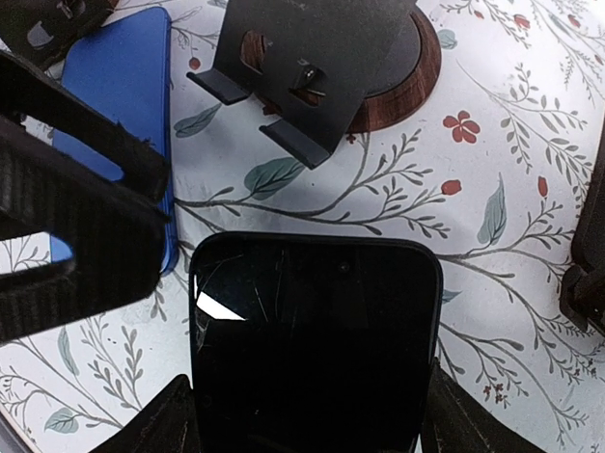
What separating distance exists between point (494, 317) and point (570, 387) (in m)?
0.066

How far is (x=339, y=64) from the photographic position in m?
0.098

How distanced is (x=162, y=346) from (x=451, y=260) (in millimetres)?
125

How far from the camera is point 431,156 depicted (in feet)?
0.421

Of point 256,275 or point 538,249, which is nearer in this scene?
point 256,275

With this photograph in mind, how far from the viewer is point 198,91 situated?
0.139 meters

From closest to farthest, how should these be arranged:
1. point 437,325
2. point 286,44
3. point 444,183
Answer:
1. point 437,325
2. point 286,44
3. point 444,183

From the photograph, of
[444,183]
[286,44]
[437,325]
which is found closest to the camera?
[437,325]

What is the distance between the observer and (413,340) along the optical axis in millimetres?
84

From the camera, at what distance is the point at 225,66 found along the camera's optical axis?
4.92 inches

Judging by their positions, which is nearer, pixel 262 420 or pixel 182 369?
pixel 262 420

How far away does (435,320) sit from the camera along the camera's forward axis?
8.4 centimetres

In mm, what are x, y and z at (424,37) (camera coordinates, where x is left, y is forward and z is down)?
(-56, 126, -87)

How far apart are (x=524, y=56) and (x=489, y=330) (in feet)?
0.464

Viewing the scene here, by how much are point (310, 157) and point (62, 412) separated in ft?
0.592

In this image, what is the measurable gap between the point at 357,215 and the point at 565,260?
103 mm

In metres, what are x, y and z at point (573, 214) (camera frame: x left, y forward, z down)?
(-0.130, 0.120, -0.005)

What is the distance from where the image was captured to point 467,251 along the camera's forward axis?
12.2 cm

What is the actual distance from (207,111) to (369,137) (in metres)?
0.072

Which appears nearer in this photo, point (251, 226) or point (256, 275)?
point (256, 275)

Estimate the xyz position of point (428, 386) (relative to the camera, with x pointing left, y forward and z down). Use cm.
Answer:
(-3.7, 8.4, 4.7)

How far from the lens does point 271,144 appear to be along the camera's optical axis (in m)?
0.133

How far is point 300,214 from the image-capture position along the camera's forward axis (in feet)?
0.423
